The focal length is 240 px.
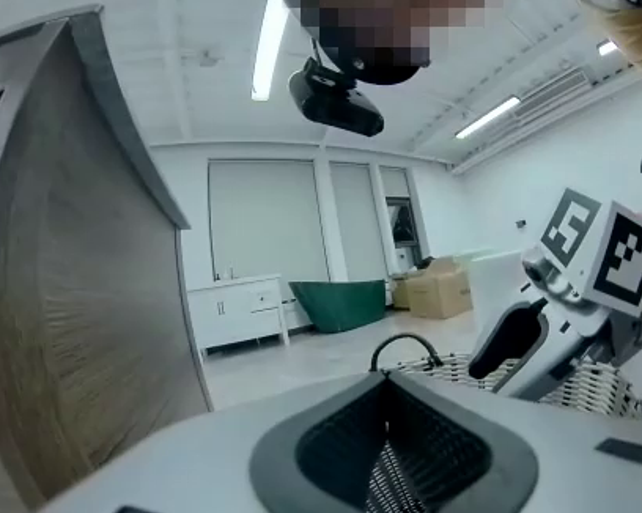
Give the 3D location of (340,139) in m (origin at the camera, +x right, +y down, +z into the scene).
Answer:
(0.256, -1.889, 3.624)

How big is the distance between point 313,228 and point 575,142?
4480 mm

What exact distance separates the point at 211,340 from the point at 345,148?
3.467m

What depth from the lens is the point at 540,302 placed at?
153mm

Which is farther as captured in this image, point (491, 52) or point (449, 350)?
point (491, 52)

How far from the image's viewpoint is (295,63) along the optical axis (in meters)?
2.230

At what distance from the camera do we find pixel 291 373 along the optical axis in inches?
66.24

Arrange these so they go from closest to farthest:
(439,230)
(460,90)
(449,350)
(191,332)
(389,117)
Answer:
(191,332) → (449,350) → (460,90) → (389,117) → (439,230)

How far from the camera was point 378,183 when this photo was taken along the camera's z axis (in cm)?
395.8

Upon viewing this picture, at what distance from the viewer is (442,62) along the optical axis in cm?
209.0

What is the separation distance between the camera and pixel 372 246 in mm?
3854

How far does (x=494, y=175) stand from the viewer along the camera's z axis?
12.260 feet

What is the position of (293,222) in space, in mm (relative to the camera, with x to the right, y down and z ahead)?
(-413, -499, 3573)

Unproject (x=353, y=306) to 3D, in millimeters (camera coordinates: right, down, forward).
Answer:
(371, 593, 2781)

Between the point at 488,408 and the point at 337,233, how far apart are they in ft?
11.777

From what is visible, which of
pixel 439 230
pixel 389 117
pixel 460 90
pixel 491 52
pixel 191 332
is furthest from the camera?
pixel 439 230

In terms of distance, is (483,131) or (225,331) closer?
(225,331)

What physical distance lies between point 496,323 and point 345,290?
2.572m

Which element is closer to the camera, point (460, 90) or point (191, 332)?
point (191, 332)

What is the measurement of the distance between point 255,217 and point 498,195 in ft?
14.466

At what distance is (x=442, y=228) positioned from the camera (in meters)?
4.213

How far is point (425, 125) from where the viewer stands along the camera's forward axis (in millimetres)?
3380

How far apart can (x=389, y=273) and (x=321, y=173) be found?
1959mm
